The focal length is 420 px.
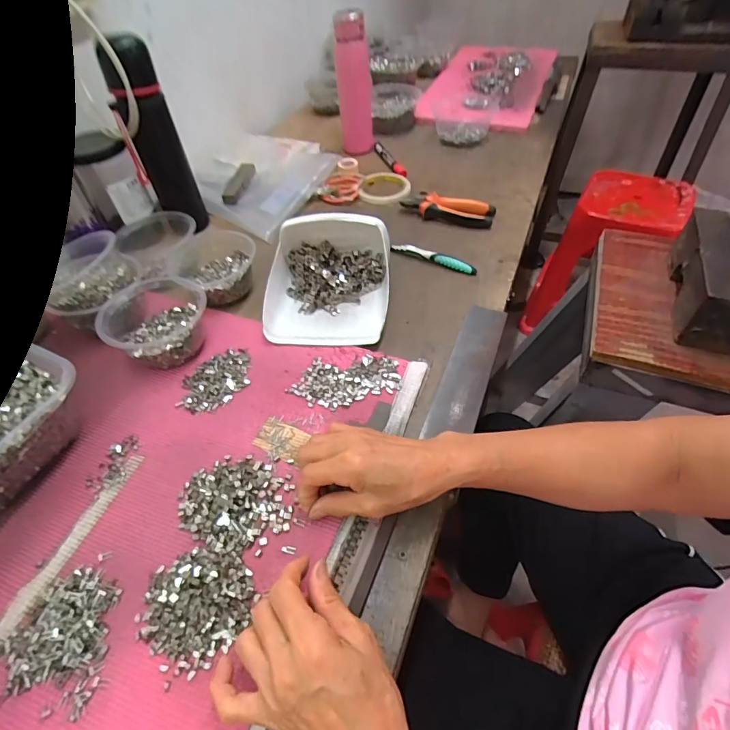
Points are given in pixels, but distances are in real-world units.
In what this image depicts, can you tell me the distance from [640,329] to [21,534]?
0.721m

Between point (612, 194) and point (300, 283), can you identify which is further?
point (612, 194)

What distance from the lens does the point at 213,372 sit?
477 mm

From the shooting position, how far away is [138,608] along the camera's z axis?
33.2 cm

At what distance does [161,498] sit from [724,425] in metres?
0.478

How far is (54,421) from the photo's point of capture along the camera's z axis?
40.0 centimetres

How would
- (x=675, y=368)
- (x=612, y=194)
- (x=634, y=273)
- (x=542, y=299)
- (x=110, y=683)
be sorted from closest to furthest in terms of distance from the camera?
(x=110, y=683) < (x=675, y=368) < (x=634, y=273) < (x=612, y=194) < (x=542, y=299)

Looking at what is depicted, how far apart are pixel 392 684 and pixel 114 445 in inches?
13.20

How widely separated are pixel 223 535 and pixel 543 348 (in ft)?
2.537

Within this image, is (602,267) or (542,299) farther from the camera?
(542,299)

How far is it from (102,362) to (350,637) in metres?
0.410

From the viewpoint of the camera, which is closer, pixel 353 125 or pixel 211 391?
pixel 211 391

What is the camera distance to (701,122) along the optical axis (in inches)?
54.35

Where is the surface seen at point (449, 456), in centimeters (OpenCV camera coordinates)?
(6.8, 7.3, 34.0)

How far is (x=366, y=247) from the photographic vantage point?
1.981 feet

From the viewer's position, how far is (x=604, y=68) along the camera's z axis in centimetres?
126.3

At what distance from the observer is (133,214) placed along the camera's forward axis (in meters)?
0.639

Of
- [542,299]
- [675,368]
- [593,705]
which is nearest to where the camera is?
[593,705]

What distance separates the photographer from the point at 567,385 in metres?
0.635

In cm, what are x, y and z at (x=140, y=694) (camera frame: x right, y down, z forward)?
(-15.8, 23.2, 29.8)

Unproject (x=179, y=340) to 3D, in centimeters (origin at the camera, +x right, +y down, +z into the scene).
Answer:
(-20.5, -2.7, 47.0)

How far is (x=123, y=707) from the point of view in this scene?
0.966ft

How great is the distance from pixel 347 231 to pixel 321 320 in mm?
129
